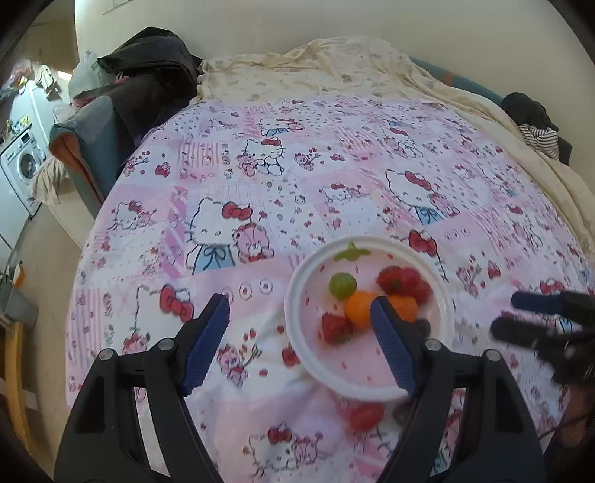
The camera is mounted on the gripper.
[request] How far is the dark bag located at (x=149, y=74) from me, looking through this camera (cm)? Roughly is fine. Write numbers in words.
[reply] fifty-seven centimetres
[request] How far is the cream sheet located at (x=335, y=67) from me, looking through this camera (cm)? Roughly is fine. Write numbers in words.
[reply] ninety-six centimetres
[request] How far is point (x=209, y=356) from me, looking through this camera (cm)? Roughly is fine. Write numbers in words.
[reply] eight centimetres
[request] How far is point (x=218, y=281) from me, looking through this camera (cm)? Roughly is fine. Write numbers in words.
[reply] twenty-four centimetres
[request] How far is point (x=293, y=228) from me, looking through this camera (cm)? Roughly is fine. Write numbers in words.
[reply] thirty centimetres
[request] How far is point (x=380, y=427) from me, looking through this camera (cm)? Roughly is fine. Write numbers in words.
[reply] sixteen centimetres
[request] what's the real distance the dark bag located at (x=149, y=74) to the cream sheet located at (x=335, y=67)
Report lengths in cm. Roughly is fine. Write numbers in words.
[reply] ninety-one centimetres
